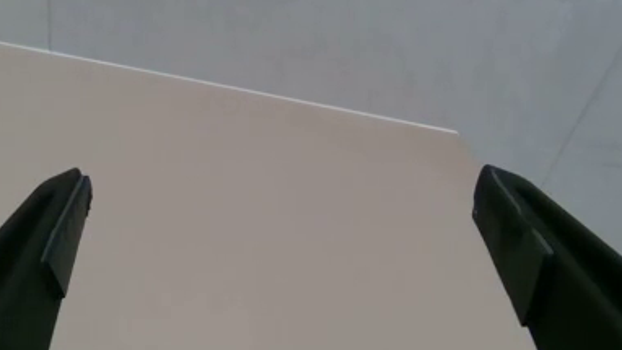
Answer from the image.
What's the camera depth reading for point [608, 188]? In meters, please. Approximately 0.925 m
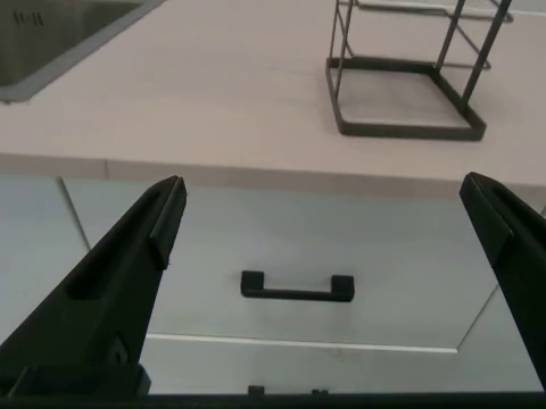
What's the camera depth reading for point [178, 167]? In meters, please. Approximately 0.232 m
